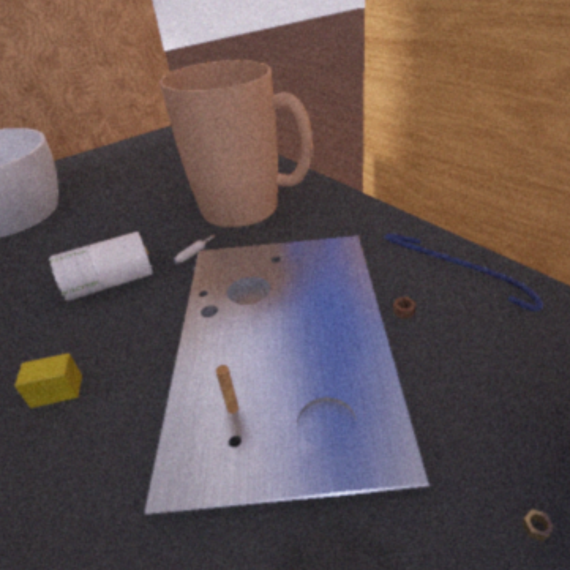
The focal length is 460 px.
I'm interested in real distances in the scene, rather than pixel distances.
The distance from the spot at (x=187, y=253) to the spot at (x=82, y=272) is 76 millimetres.
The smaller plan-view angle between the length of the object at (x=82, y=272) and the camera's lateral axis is 24 deg.
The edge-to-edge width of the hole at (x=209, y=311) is 12 millimetres.
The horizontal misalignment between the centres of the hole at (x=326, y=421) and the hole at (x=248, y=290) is 118 millimetres.
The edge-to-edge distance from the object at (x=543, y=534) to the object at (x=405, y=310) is 130 millimetres.
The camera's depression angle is 38 deg.
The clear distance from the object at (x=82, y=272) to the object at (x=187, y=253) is 17 millimetres.
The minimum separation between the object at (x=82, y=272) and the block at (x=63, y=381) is 69 millimetres.
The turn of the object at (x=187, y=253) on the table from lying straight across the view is 52 deg.
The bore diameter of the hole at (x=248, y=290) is 30 millimetres.
